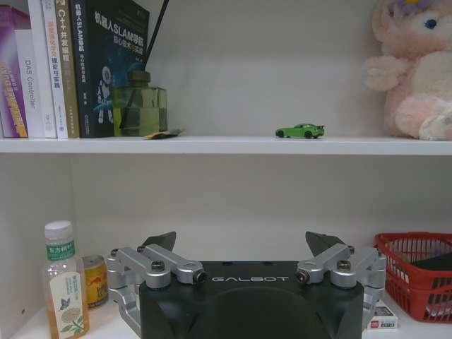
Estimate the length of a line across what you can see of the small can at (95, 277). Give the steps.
True size ≈ 10.1 cm
Edges: (93, 255), (98, 305)
Size in the image = √((98 − 93)² + (305 − 255)²) = 50 px
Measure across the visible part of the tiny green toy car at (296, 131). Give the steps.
True size ≈ 8.3 cm
Edges: (275, 131), (324, 131)
Size in the image = 324 − 275 = 49 px
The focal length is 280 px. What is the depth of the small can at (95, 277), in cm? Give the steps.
Depth = focal length × true size ÷ size in the image = 280 × 10.1 ÷ 50 = 56.6 cm
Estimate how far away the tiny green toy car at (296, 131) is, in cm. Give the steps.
Depth = focal length × true size ÷ size in the image = 280 × 8.3 ÷ 49 = 47.4 cm
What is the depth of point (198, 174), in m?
0.649
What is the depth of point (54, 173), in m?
0.595
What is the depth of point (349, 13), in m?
0.578
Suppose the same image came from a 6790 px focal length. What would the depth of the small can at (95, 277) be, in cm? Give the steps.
Depth = focal length × true size ÷ size in the image = 6790 × 10.1 ÷ 50 = 1371.6 cm
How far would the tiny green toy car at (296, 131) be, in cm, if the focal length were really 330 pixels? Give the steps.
Depth = focal length × true size ÷ size in the image = 330 × 8.3 ÷ 49 = 55.9 cm
